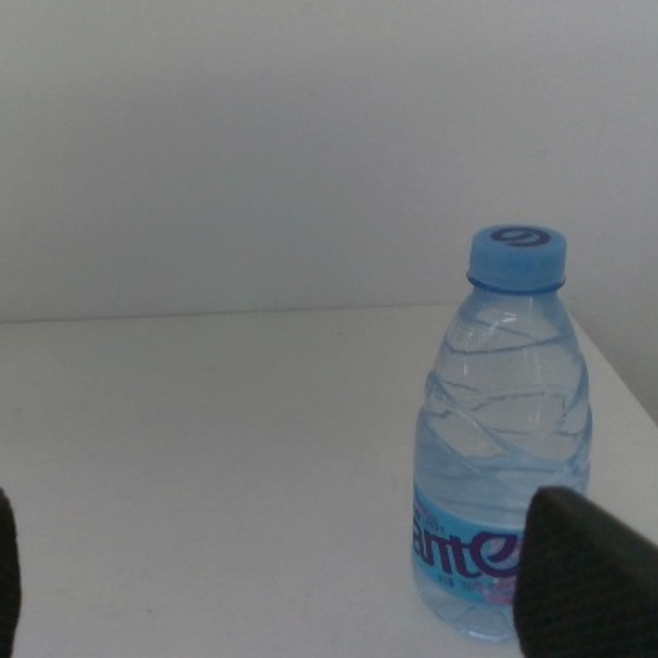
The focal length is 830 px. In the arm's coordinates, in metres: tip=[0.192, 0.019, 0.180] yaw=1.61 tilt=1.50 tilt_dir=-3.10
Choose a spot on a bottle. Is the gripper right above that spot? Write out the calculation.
Bottle: at (503, 426)
Where the gripper would land: below the image
Offset right in the image ≈ 0.087 m
Offset up in the image ≈ 0.155 m
Image right, in the arm's axes = (cos(yaw), sin(yaw)) = (cos(1.61), sin(1.61)) = (-0.039, 0.999)
Image up, in the arm's axes = (-sin(yaw), cos(yaw)) = (-0.999, -0.039)
Move = offset right * image right + offset up * image up = 0.087 * (-0.039, 0.999) + 0.155 * (-0.999, -0.039) = (-0.158, 0.081) m
Goal = tip + move = (0.192, 0.019) + (-0.158, 0.081) = (0.034, 0.100) m
Length of the move = sqrt((-0.158)^2 + 0.081^2) = 0.178 m
Lined up (within 0.02 m)? 0.178 >= 0.02, so no
